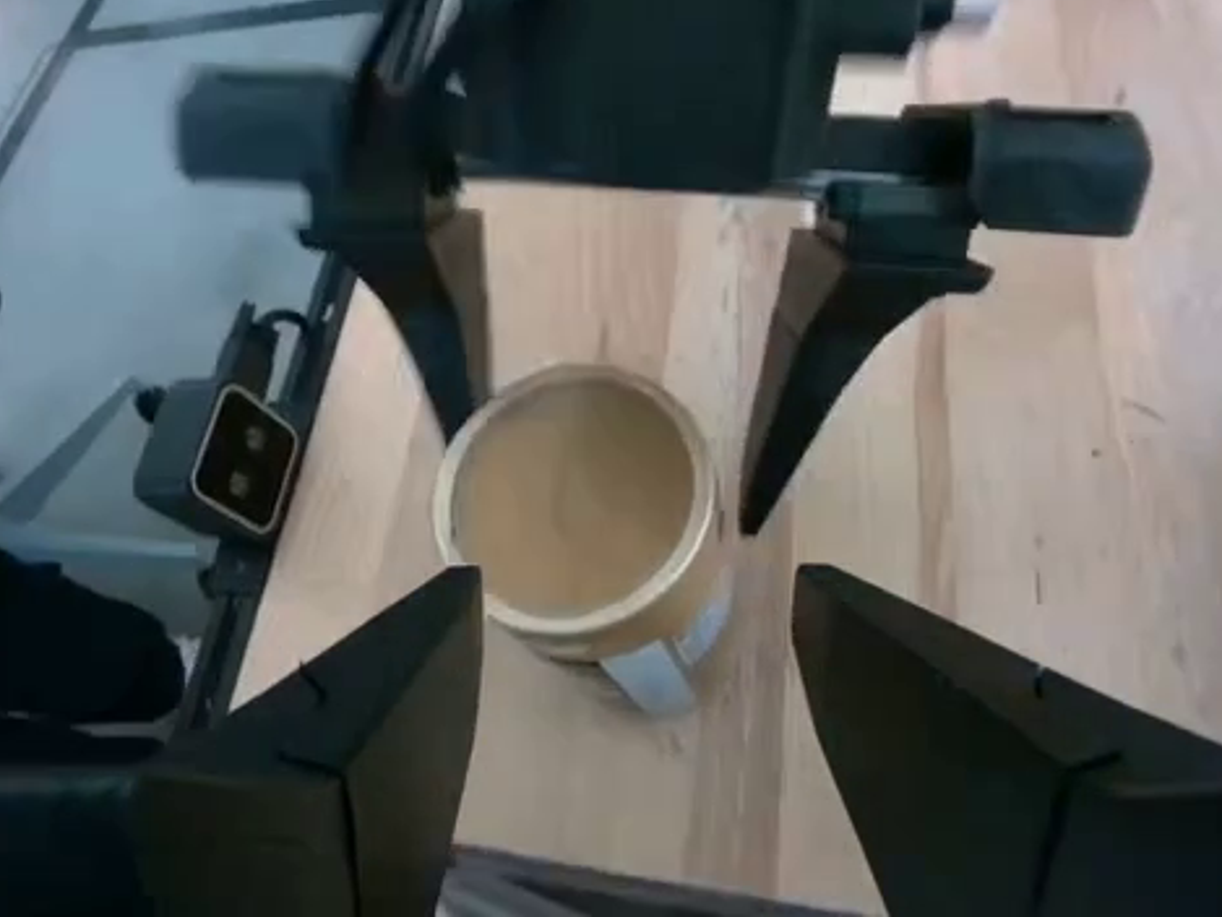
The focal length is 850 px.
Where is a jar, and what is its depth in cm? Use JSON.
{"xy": [590, 527], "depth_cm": 17.5}
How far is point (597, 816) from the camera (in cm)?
24.6
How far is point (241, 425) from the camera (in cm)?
29.3
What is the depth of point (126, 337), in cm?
156.5
